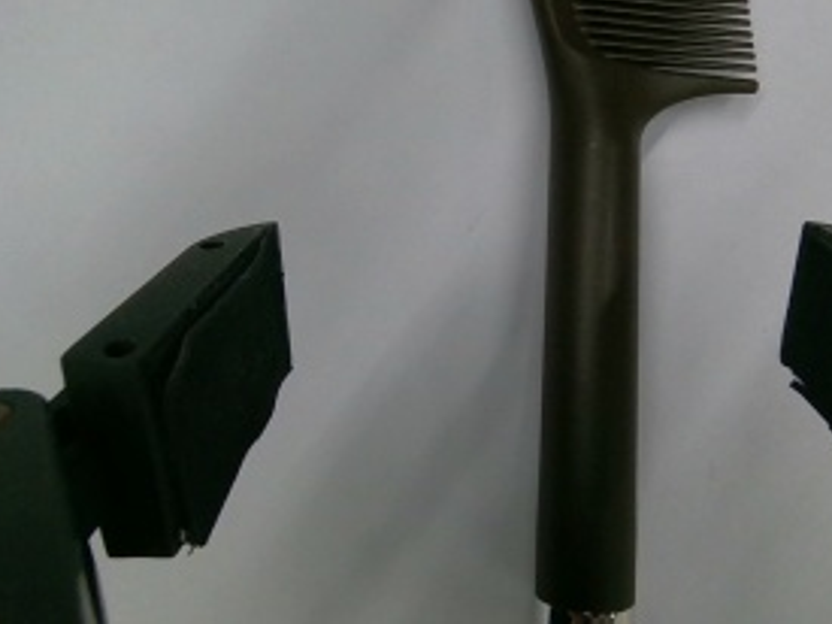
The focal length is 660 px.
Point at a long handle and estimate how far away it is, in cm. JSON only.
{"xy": [591, 280], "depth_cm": 12.7}
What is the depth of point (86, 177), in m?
0.142
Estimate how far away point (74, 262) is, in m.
0.140
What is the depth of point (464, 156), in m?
0.145
